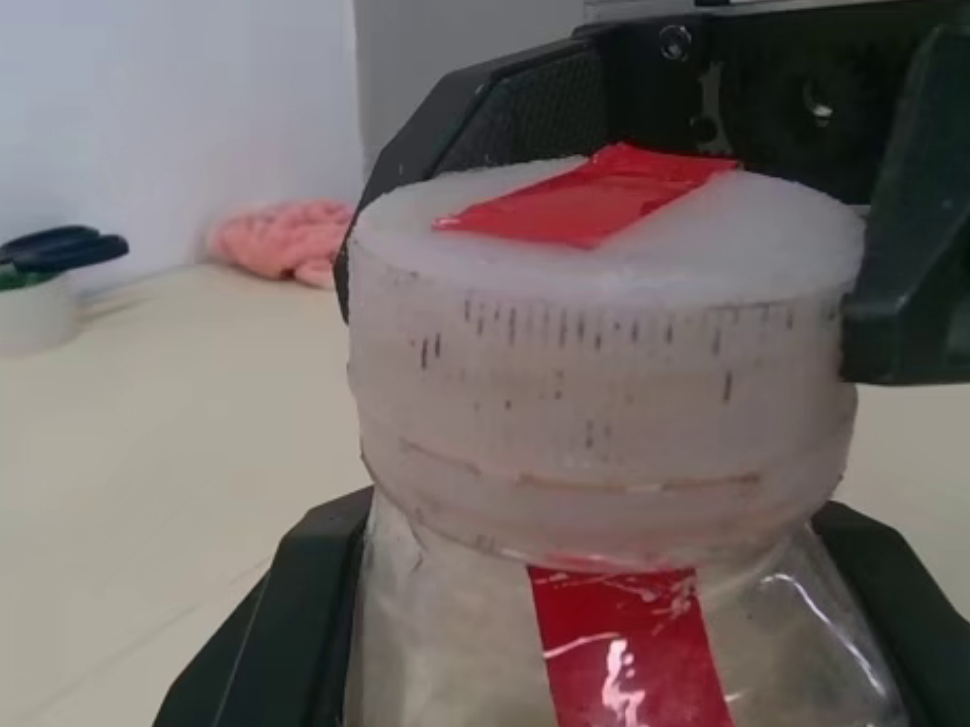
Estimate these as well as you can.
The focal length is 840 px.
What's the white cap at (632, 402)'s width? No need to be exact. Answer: 2 cm
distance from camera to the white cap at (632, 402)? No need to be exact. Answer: 6 cm
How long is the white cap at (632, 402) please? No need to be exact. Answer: 4 cm
